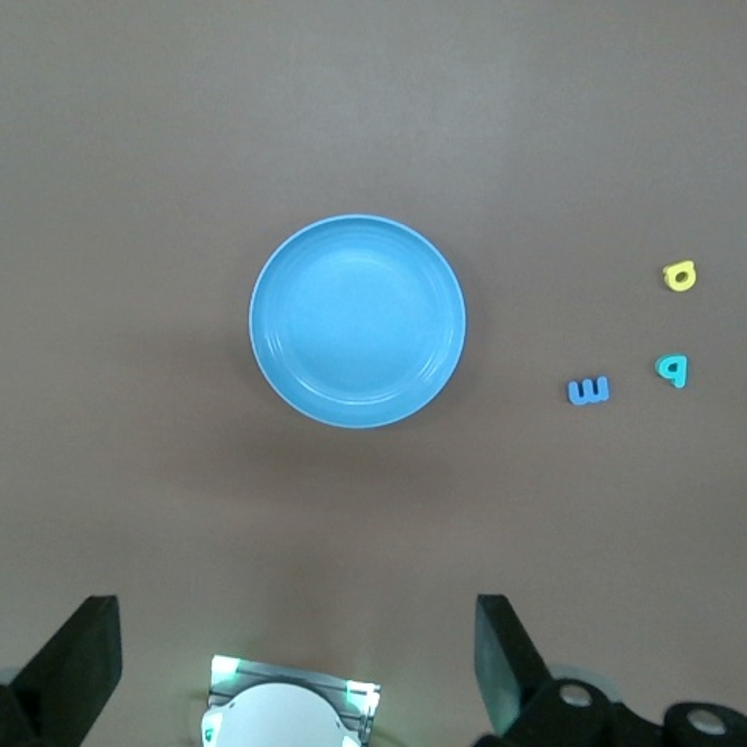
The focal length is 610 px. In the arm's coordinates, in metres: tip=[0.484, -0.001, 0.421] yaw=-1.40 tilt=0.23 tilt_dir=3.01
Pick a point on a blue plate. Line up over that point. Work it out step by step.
Blue plate: pixel (358, 302)
Going straight down, the gripper lands at: (357, 309)
Offset right in the picture ≈ 0.002 m
Offset up in the picture ≈ 0.006 m
Picture right, in the arm's axes = (cos(yaw), sin(yaw)) = (cos(-1.40), sin(-1.40)) = (0.170, -0.985)
Picture up, in the arm's axes = (-sin(yaw), cos(yaw)) = (0.985, 0.170)
Move = offset right * picture right + offset up * picture up = 0.002 * (0.170, -0.985) + 0.006 * (0.985, 0.170) = (0.006, -0.001) m
Goal = tip + move = (0.484, -0.001) + (0.006, -0.001) = (0.490, -0.002) m
Distance to move = sqrt(0.006^2 + (-0.001)^2) = 0.006 m
Already lined up (within 0.02 m)? 0.006 < 0.02, so yes
